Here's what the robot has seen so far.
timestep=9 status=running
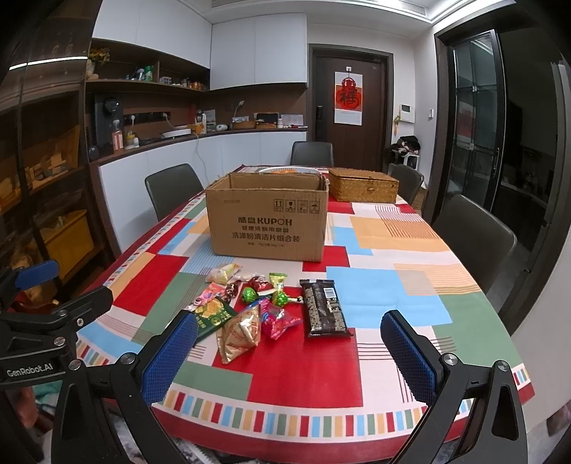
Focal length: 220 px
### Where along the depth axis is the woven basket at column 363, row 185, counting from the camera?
30.0 in.

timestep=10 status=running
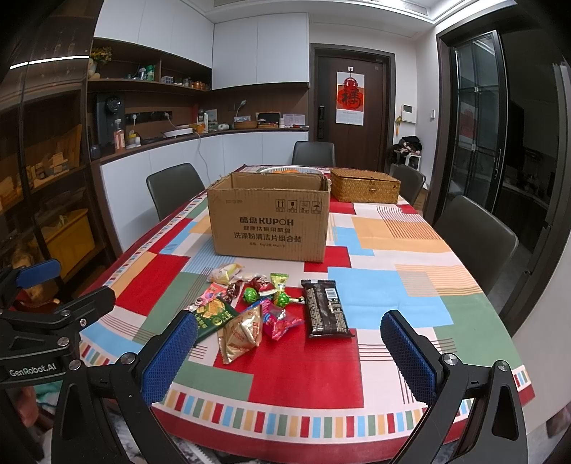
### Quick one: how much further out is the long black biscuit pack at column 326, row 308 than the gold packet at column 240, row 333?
2.4 in.

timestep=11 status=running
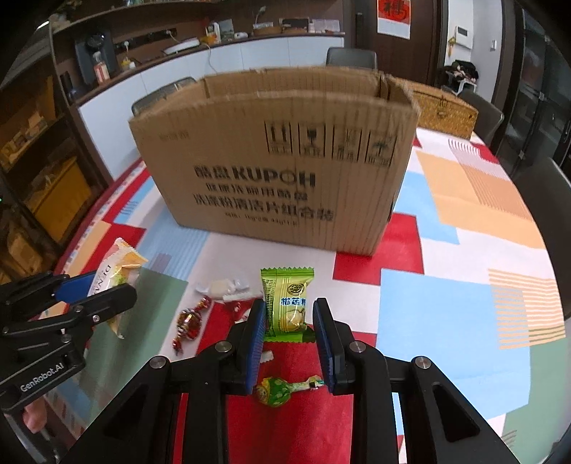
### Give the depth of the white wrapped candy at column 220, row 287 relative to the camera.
7.7 in.

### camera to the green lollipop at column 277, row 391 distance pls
4.9 in.

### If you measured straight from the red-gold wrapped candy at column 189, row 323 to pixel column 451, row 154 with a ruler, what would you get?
20.6 in.

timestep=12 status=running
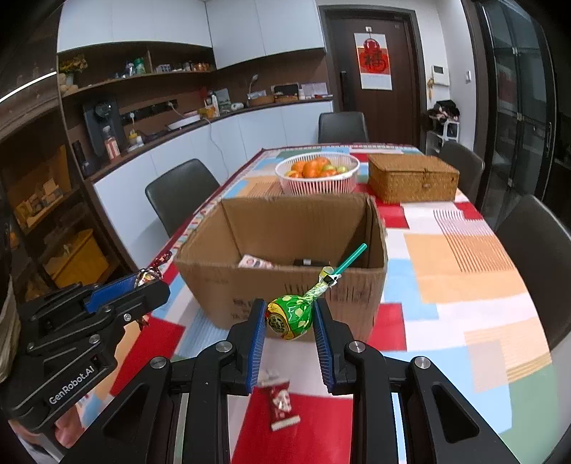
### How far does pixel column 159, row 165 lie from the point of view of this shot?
42.5 in.

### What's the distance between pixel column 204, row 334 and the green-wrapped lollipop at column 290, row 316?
10.8 in.

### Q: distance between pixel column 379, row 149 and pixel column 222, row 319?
41.1 in.

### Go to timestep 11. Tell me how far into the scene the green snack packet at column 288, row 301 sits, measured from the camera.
4.6 in.

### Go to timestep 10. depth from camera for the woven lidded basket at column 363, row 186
29.9 in.

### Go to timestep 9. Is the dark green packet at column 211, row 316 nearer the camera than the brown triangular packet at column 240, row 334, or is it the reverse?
The brown triangular packet.

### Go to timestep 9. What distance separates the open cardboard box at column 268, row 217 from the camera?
16.2 in.

